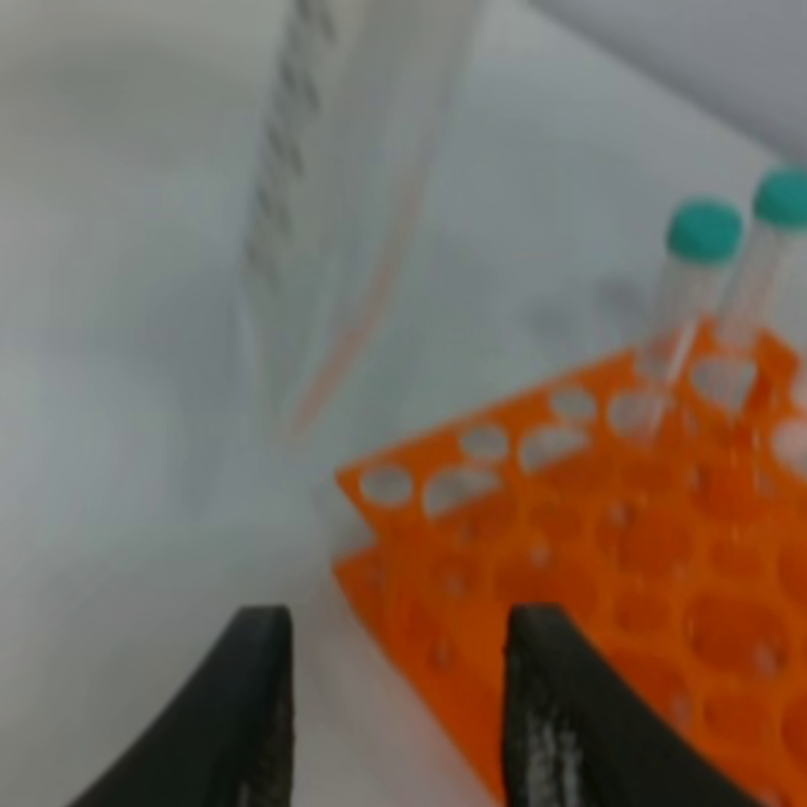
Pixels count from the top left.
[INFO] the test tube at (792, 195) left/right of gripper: right
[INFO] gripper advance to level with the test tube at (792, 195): 0.22 meters
